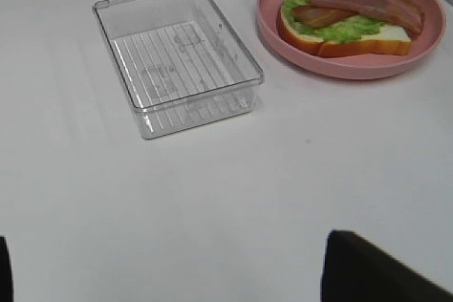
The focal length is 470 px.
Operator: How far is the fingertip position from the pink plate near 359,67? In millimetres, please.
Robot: roughly 436 mm
